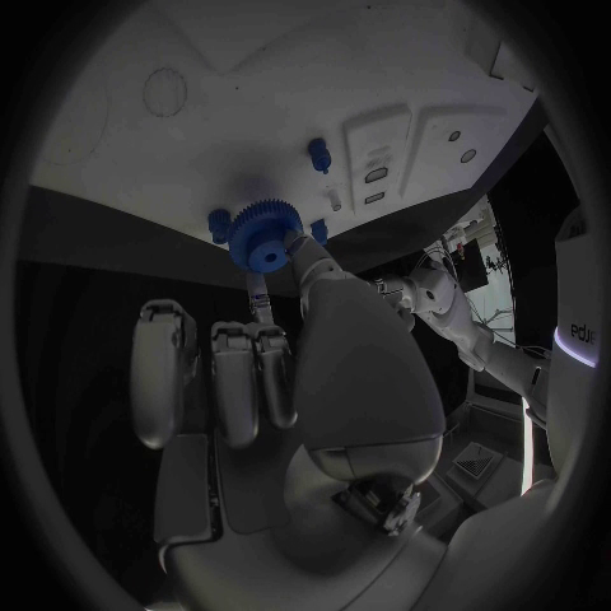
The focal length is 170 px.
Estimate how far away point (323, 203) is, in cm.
17.8
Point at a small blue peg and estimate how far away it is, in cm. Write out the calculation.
Pixel: (318, 153)
Endpoints: (314, 139), (326, 173)
Size in pixels = sqrt((326 - 314)^2 + (173 - 139)^2) = 36 px
Physical size ≈ 2.3 cm
Distance = focal length * physical size / size in pixels = 170 * 2.3 / 36 = 10.9 cm
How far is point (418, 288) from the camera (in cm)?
31.6
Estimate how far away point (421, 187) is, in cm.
16.8
